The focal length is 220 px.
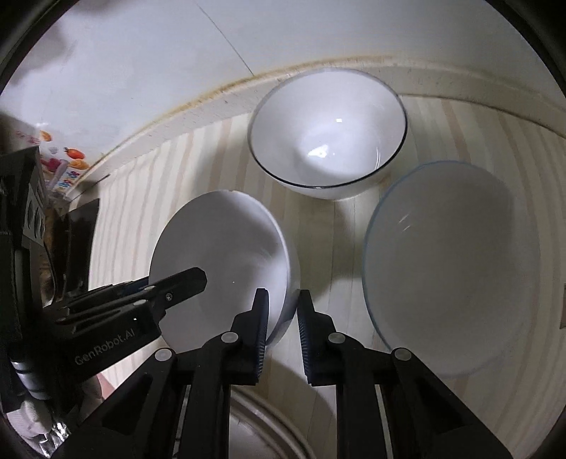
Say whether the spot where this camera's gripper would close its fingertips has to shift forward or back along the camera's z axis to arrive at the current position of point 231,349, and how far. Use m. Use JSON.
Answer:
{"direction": "back", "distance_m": 0.056}

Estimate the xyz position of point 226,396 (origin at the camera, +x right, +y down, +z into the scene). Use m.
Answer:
(-0.017, 0.050, 0.054)

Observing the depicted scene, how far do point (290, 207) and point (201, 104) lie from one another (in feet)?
0.612

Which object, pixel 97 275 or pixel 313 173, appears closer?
pixel 313 173

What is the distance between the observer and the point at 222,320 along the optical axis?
0.559 ft

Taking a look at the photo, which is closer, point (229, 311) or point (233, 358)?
point (233, 358)

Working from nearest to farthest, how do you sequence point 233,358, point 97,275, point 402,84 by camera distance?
point 233,358
point 402,84
point 97,275

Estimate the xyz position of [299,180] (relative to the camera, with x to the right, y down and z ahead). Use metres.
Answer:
(0.017, -0.056, 0.197)

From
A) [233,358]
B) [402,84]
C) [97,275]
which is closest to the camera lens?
[233,358]

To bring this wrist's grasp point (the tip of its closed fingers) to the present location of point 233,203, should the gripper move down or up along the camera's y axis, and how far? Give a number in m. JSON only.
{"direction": "up", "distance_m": 0.063}

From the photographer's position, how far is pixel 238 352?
75 mm

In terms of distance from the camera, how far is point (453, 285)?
0.437 feet

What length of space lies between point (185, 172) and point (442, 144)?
311 mm

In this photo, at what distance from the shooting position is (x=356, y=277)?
168 mm

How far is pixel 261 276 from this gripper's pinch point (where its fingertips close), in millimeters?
49

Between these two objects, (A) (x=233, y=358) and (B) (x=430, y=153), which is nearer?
(A) (x=233, y=358)

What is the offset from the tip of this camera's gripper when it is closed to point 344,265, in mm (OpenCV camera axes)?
(51, -15, 45)

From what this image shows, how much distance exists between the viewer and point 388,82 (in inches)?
6.28

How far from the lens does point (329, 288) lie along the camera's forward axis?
0.175m

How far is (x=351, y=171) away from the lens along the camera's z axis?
0.605 feet

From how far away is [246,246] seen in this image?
175 millimetres

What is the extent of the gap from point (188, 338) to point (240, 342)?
9.4cm

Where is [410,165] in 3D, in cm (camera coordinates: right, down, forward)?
(11.8, -6.8, 16.4)

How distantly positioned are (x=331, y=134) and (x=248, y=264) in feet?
0.493

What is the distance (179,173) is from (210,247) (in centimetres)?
16.5

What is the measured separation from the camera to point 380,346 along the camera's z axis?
0.492ft

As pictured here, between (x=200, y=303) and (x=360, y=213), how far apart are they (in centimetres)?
15.7
